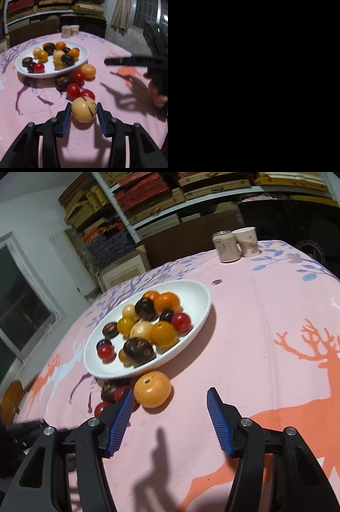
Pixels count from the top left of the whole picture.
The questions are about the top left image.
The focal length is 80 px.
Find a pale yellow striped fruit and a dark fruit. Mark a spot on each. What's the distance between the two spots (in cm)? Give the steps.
Pale yellow striped fruit: pixel (84, 109), depth ≈ 10.0 cm
Dark fruit: pixel (63, 83), depth ≈ 16.5 cm
Offset in the image plane ≈ 5.7 cm
Depth offset = 16.5 − 10.0 = 6.5 cm
Distance = √(offset in the image plane² + depth offset²) = √(5.7² + 6.5²) = 8.6 cm
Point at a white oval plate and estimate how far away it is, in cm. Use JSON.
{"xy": [81, 56], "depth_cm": 26.0}
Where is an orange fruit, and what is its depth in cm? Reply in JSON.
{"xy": [88, 71], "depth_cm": 19.1}
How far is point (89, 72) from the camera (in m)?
0.191
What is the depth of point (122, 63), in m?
0.133
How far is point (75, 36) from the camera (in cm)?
50.3
